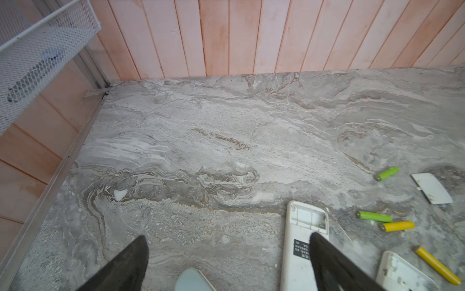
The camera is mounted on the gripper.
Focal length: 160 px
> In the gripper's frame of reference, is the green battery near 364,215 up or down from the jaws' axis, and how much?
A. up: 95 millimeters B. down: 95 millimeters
B. down: 95 millimeters
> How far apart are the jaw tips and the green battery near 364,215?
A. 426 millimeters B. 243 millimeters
B. 243 millimeters
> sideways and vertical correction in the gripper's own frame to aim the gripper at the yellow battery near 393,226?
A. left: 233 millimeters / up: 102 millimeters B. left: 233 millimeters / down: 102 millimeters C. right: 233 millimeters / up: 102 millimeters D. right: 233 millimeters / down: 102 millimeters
D. right: 233 millimeters / down: 102 millimeters
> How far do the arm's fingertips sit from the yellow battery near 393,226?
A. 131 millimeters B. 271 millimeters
B. 271 millimeters
